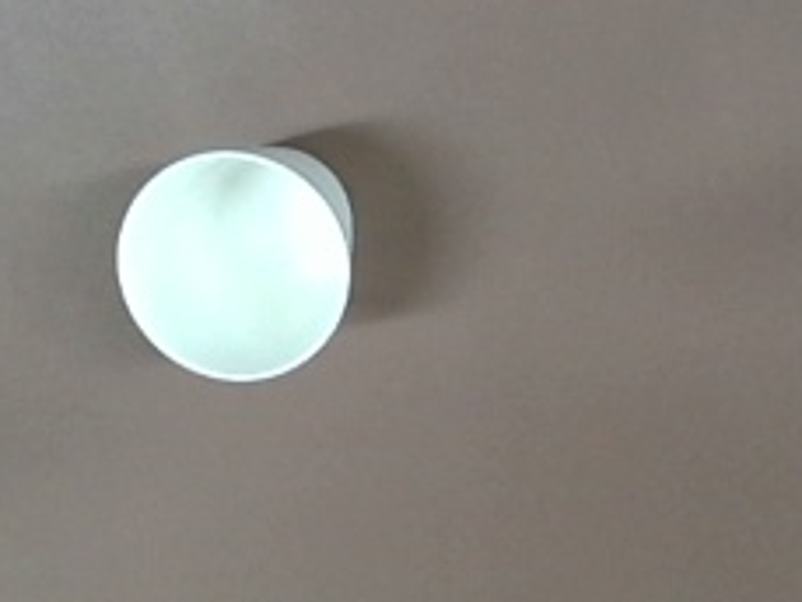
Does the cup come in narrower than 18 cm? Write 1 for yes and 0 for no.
1
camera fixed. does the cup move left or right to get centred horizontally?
right
